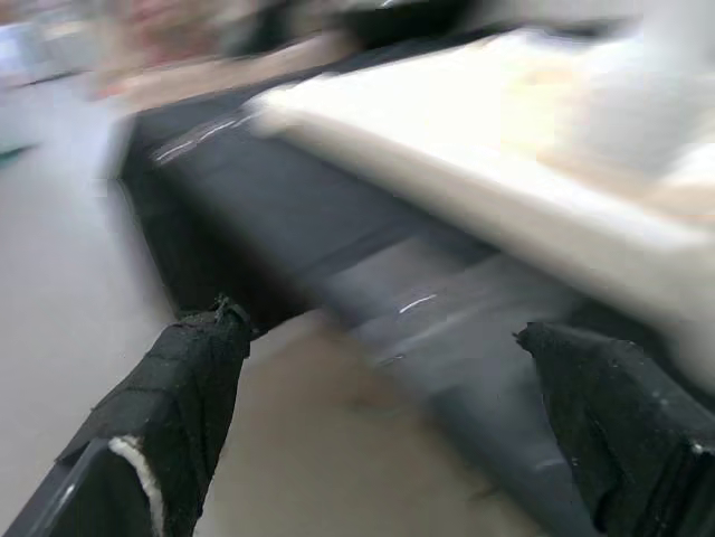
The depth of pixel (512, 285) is 230 millimetres.
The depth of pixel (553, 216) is 240 millimetres.
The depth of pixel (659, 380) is 68 millimetres.
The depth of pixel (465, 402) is 173 millimetres.
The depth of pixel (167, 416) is 65 millimetres.
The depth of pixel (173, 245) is 804 millimetres.
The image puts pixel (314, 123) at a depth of 427 millimetres.
